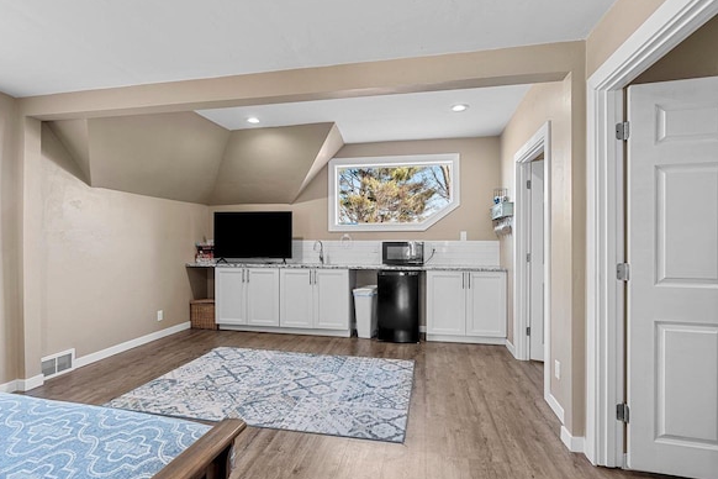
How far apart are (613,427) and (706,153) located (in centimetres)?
148

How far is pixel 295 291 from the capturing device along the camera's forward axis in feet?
15.5

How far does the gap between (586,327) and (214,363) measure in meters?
3.18

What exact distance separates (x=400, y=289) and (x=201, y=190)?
9.94 feet

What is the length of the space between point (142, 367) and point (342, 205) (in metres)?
3.03

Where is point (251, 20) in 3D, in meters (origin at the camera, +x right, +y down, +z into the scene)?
(-0.59, -1.19, 2.03)

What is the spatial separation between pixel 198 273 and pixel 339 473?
421cm

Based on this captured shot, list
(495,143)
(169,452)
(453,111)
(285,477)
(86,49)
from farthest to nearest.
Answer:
1. (495,143)
2. (453,111)
3. (86,49)
4. (285,477)
5. (169,452)

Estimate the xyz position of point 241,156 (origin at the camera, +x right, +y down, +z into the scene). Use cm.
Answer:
(-150, -106, 473)

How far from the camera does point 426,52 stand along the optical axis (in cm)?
236

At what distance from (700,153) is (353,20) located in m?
1.88

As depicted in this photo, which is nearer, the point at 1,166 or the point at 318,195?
the point at 1,166

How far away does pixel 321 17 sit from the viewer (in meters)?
2.01

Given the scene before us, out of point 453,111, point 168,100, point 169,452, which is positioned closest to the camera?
point 169,452

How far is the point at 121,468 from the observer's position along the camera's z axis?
3.14 feet

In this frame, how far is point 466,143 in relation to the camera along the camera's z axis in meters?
4.78

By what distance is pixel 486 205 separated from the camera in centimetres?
473

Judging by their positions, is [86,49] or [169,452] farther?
[86,49]

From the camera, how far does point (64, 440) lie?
108cm

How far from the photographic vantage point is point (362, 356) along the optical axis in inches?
152

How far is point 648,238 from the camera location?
1.90 m

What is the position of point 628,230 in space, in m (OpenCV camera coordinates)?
(1.42, -0.05, 1.96)

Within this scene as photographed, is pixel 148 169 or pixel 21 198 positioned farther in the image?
pixel 148 169
